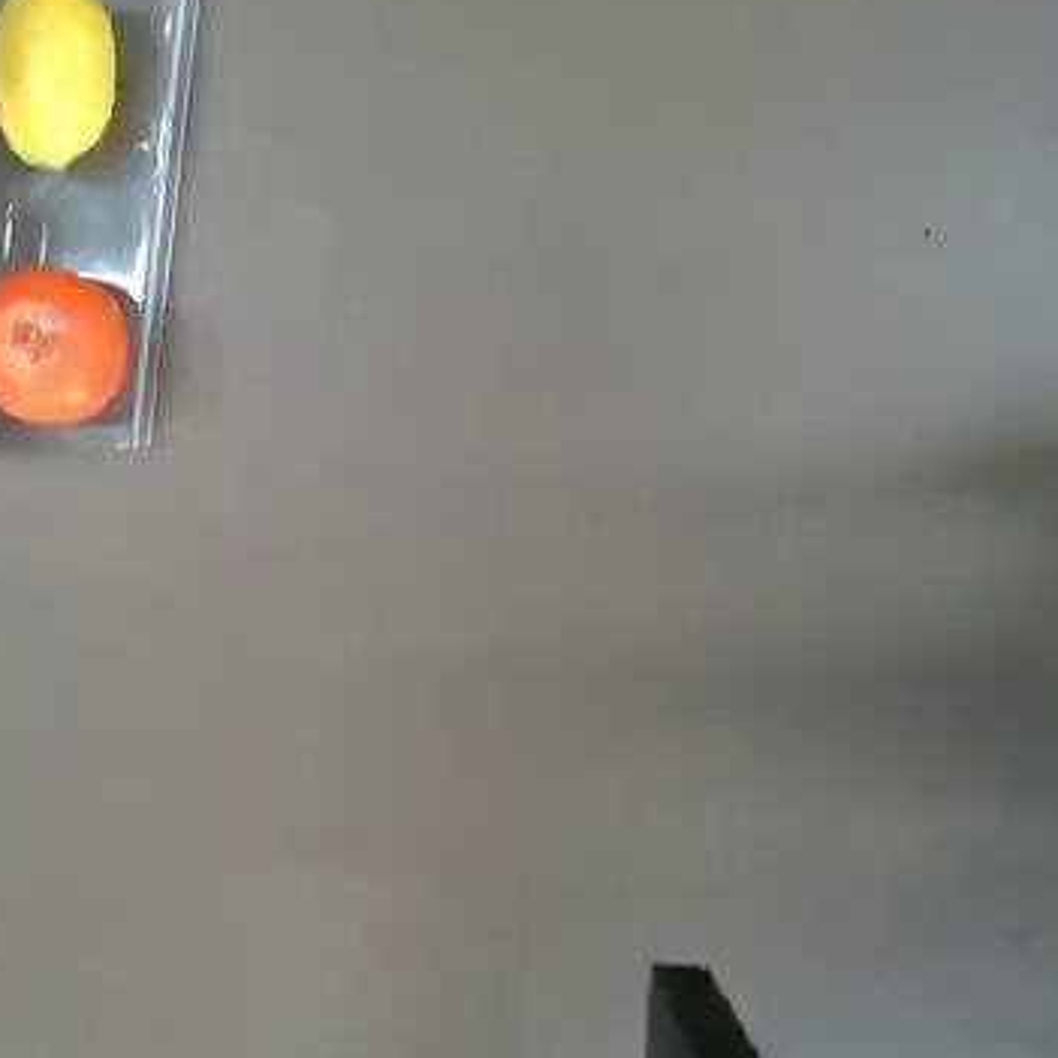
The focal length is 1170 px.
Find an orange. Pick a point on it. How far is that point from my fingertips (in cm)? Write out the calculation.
Where the fingertips would meet: at (311, 981), depth ≈ 15.6 cm
Orange: at (49, 342), depth ≈ 54.7 cm
Forward = object depth − fingertip depth = 54.7 − 15.6 = 39.1 cm
Right of the fingertips ≈ -14.3 cm
Down from the fingertips ≈ -17.2 cm
Straight-line distance = √(forward² + right² + down²) = √(39.1² + (-14.3)² + (-17.2)²) = 45.0 cm
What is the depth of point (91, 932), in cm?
68.8
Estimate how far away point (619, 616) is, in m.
0.64
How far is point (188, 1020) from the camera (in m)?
0.70
